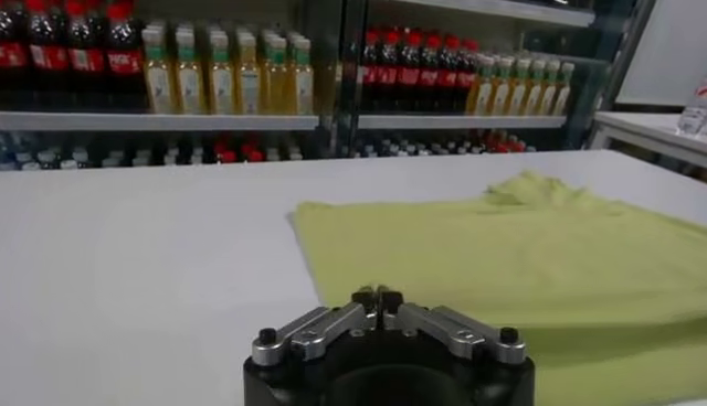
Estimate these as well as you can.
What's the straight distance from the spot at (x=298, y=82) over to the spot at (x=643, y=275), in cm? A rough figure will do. ~88 cm
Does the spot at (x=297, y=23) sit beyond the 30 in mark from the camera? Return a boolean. True
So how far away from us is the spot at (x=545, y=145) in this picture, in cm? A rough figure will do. Close to 150 cm.
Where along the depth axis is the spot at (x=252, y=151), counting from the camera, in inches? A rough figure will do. It's about 42 in away.
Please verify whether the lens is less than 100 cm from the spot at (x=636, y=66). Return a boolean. False
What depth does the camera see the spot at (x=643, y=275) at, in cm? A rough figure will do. It's 38 cm away.
